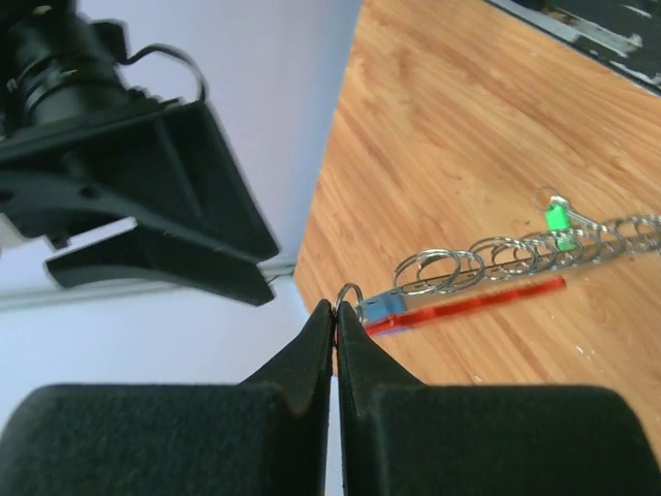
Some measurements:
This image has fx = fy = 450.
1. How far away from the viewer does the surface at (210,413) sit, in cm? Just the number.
3.4
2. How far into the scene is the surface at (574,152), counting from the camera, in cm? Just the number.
40.3
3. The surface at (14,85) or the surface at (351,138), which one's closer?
surface at (14,85)
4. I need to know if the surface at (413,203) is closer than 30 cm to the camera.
no
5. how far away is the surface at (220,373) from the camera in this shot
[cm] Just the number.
89.7
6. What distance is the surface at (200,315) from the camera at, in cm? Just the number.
99.2
